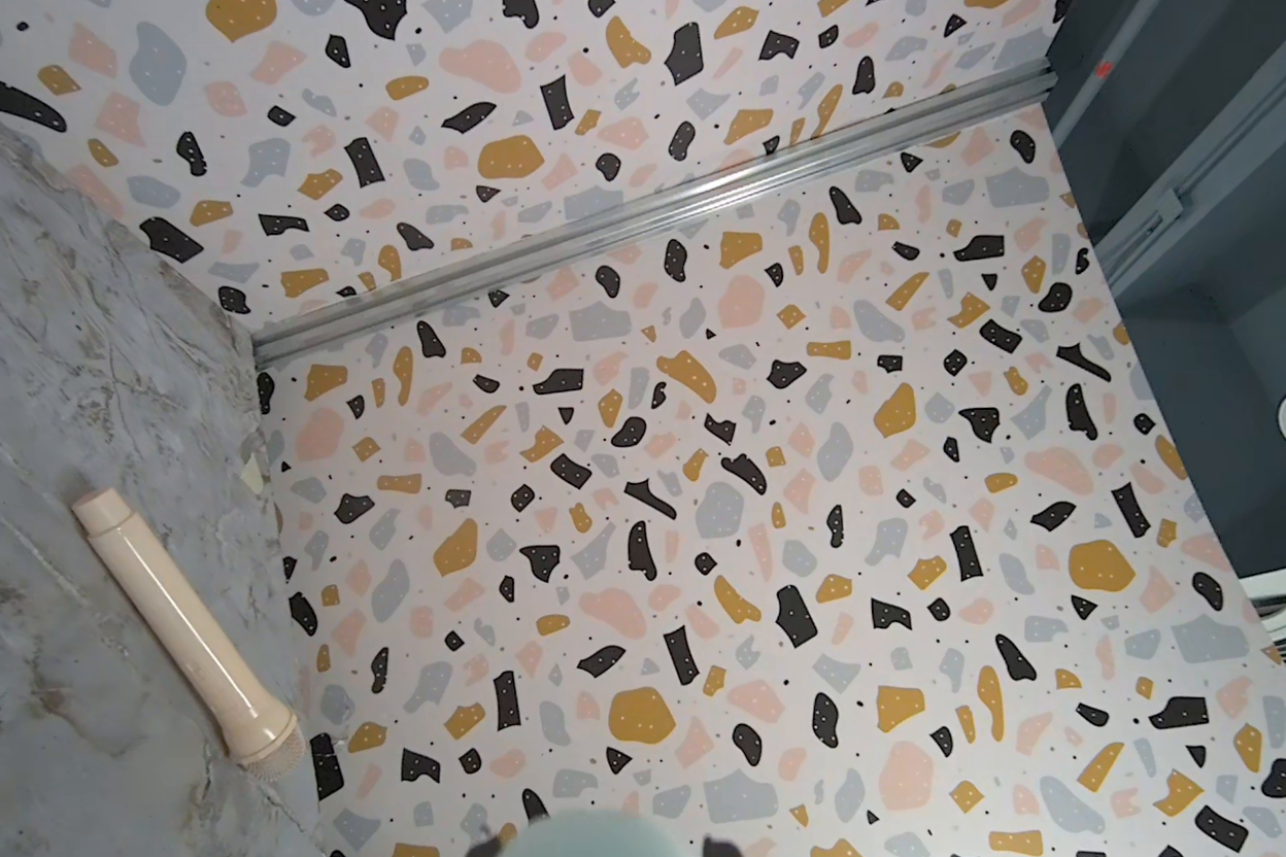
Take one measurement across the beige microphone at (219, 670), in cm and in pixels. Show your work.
Actual size: about 22.8 cm
Endpoints: (101, 491), (287, 772)
Apparent size = sqrt((287 - 101)^2 + (772 - 491)^2) = 337 px
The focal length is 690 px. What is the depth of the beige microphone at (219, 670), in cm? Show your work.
Depth = focal length * actual size / apparent size = 690 * 22.8 / 337 = 46.7 cm
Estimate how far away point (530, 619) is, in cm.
72.7
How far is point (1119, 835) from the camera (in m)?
0.66
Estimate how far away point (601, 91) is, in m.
0.64
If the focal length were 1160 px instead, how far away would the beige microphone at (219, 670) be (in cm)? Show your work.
Depth = focal length * actual size / apparent size = 1160 * 22.8 / 337 = 78.5 cm
